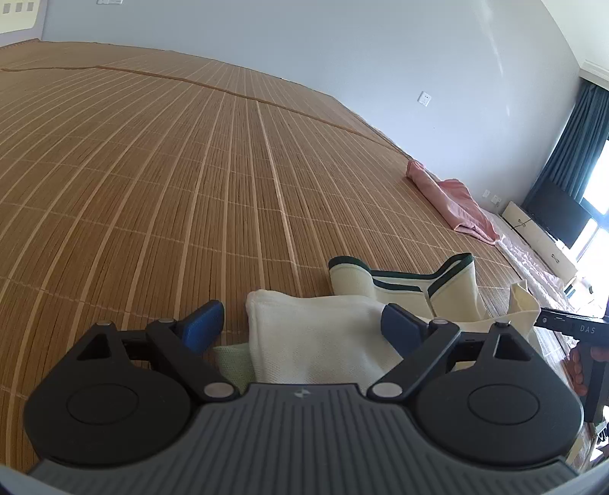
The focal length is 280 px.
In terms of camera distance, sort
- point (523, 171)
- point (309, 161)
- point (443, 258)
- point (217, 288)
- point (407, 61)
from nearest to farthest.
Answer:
point (217, 288) → point (443, 258) → point (309, 161) → point (407, 61) → point (523, 171)

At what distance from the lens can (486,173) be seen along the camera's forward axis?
221.5cm

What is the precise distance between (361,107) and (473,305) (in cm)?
170.4

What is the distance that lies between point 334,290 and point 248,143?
273mm

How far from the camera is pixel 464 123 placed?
1844 millimetres

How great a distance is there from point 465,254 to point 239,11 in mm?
1604

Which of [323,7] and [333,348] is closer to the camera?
[333,348]

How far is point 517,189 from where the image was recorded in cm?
242.9

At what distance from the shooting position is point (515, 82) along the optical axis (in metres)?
1.631

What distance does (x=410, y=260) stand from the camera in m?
0.292

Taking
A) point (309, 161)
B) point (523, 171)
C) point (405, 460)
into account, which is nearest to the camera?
point (405, 460)

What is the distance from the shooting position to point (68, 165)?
188 mm

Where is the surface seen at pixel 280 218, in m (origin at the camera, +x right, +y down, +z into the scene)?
(-0.021, -0.018, 0.257)

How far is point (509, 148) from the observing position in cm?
207.2

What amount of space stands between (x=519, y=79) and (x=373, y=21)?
1464mm

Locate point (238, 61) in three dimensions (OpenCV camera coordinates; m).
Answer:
(-0.365, -0.988, 1.336)

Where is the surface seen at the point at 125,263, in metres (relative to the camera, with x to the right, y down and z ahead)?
(-0.110, 0.015, 0.152)

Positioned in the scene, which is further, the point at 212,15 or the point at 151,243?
the point at 212,15

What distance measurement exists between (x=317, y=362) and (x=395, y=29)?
6.185 feet

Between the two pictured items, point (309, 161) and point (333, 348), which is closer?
point (333, 348)

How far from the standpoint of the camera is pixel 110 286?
0.444 feet

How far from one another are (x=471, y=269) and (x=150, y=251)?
27.7 centimetres

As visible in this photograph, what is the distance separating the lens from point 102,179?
19.5cm
